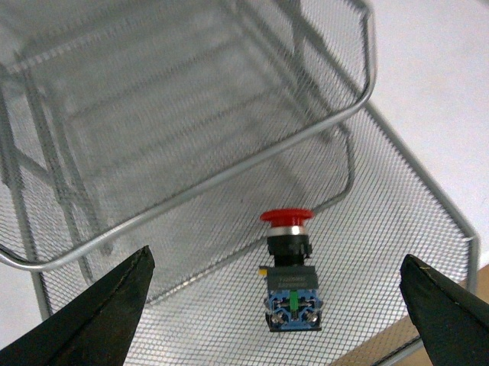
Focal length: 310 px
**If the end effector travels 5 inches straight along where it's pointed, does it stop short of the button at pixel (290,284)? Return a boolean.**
false

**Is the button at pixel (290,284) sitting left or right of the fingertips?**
right

